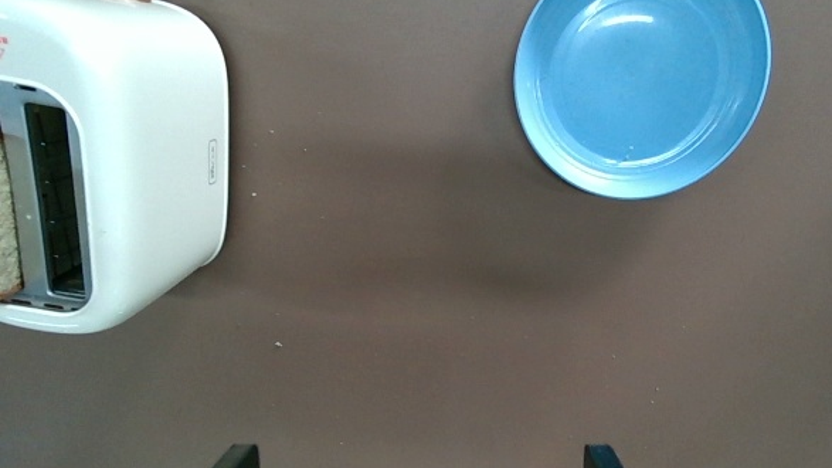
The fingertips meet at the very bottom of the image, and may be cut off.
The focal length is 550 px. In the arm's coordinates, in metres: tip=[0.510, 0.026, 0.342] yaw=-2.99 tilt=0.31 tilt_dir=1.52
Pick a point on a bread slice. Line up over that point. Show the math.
Bread slice: at (10, 270)
Spot straight below the gripper: (470, 168)
Error right in the image ≈ -0.297 m
Error up in the image ≈ -0.024 m
Image right, in the arm's axes = (cos(yaw), sin(yaw)) = (cos(-2.99), sin(-2.99)) = (-0.989, -0.151)
Image up, in the arm's axes = (-sin(yaw), cos(yaw)) = (0.151, -0.989)
Move = error right × image right + error up × image up = -0.297 × (-0.989, -0.151) + (-0.024) × (0.151, -0.989) = (0.290, 0.069) m
Goal = tip + move = (0.510, 0.026) + (0.290, 0.069) = (0.800, 0.095) m
Length of the move = √(0.290² + 0.069²) = 0.298 m
Lined up already (within 0.02 m)? 0.298 ≥ 0.02, so no
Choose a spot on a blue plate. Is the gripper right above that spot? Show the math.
Blue plate: at (641, 75)
Spot straight below the gripper: (470, 168)
Error right in the image ≈ 0.141 m
Error up in the image ≈ 0.078 m
Image right, in the arm's axes = (cos(yaw), sin(yaw)) = (cos(-2.99), sin(-2.99)) = (-0.989, -0.151)
Image up, in the arm's axes = (-sin(yaw), cos(yaw)) = (0.151, -0.989)
Move = error right × image right + error up × image up = 0.141 × (-0.989, -0.151) + 0.078 × (0.151, -0.989) = (-0.128, -0.098) m
Goal = tip + move = (0.510, 0.026) + (-0.128, -0.098) = (0.382, -0.072) m
Length of the move = √((-0.128)² + (-0.098)²) = 0.161 m
Lined up (within 0.02 m)? 0.161 ≥ 0.02, so no
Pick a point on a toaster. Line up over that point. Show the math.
Toaster: at (115, 75)
Spot straight below the gripper: (470, 168)
Error right in the image ≈ -0.206 m
Error up in the image ≈ 0.095 m
Image right, in the arm's axes = (cos(yaw), sin(yaw)) = (cos(-2.99), sin(-2.99)) = (-0.989, -0.151)
Image up, in the arm's axes = (-sin(yaw), cos(yaw)) = (0.151, -0.989)
Move = error right × image right + error up × image up = -0.206 × (-0.989, -0.151) + 0.095 × (0.151, -0.989) = (0.218, -0.063) m
Goal = tip + move = (0.510, 0.026) + (0.218, -0.063) = (0.728, -0.037) m
Length of the move = √(0.218² + (-0.063)²) = 0.227 m
Lined up already (within 0.02 m)? 0.227 ≥ 0.02, so no
